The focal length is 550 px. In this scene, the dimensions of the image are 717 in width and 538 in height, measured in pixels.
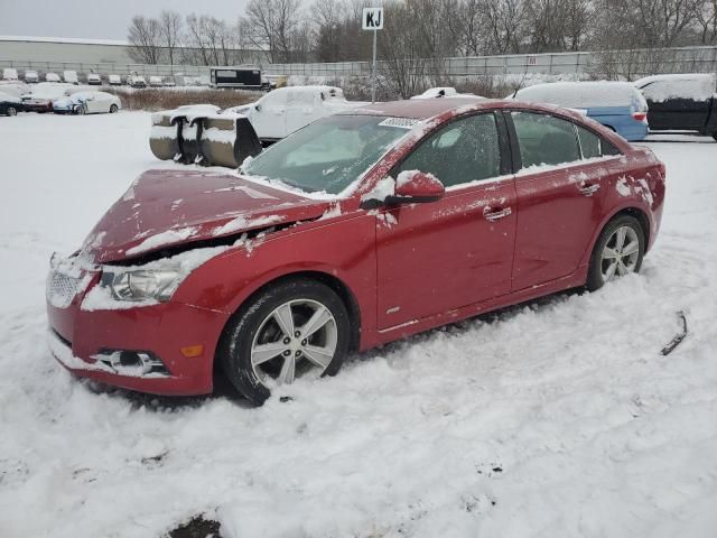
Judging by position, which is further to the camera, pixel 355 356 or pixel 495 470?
pixel 355 356

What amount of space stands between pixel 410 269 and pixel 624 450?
1413mm

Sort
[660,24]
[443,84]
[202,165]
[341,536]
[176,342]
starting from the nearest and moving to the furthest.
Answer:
1. [341,536]
2. [176,342]
3. [202,165]
4. [443,84]
5. [660,24]

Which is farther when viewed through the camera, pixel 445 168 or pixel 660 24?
pixel 660 24

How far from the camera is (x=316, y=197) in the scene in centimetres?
309

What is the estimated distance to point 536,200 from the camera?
3.68m

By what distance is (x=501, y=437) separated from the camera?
2615 mm

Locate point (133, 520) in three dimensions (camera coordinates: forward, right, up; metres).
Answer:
(2.16, -0.88, -0.99)

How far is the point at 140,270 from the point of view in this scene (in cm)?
267

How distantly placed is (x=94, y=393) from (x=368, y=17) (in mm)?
9823

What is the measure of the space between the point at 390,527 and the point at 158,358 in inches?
52.7

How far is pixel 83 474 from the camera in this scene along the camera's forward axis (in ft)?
7.89

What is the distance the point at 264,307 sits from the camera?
9.07 ft

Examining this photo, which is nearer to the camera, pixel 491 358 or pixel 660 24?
pixel 491 358

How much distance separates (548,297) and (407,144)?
76.1 inches

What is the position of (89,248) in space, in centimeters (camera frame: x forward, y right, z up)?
(292, -143, 11)

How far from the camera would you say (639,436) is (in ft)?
8.45

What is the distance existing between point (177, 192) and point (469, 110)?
76.2 inches

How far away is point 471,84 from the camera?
99.2 ft

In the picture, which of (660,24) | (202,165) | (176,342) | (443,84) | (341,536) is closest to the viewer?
(341,536)

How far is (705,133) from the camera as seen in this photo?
571 inches

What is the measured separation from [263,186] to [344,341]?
1101mm

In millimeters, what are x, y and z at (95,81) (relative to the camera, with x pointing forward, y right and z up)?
(55562, -26552, 18966)
